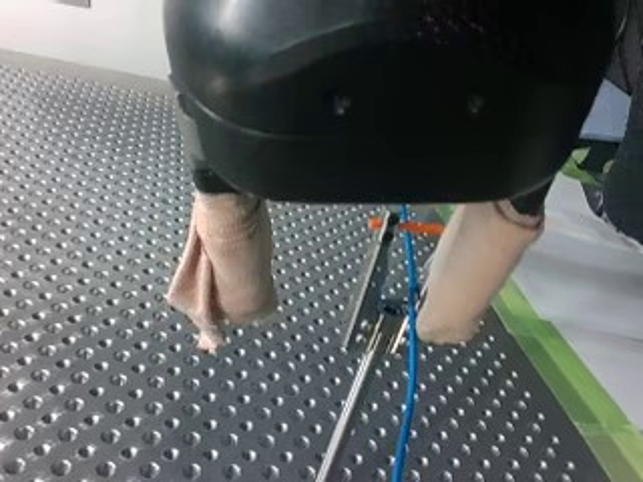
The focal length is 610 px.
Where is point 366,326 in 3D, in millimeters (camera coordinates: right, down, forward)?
(18, 34, 239)

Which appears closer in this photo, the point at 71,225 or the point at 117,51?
the point at 71,225

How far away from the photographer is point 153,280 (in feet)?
1.39

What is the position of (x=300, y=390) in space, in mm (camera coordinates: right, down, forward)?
(-13, 91, 368)

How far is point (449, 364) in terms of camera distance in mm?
430

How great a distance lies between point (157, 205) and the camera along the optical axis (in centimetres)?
51.9

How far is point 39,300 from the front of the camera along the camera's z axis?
37.9cm

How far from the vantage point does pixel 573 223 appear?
30.72 inches

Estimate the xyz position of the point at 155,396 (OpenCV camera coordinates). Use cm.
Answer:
(-9.1, 8.6, 33.4)

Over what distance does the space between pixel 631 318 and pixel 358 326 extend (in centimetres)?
44.0

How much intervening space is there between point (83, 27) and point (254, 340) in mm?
920

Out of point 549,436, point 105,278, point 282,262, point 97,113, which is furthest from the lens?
point 97,113

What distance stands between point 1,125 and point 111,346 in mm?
323

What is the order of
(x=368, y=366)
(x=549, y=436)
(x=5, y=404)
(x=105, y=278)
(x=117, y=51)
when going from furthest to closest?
(x=117, y=51)
(x=105, y=278)
(x=549, y=436)
(x=5, y=404)
(x=368, y=366)

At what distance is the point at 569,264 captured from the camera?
65.2cm

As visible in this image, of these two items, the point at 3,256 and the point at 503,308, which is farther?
the point at 503,308

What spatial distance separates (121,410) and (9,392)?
0.186 ft

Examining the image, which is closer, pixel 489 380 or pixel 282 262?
pixel 489 380

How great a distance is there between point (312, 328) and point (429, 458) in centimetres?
12.2

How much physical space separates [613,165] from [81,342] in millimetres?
775

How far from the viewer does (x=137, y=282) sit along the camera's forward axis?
41.8cm

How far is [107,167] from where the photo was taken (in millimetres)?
554

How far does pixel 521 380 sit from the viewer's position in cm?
43.4
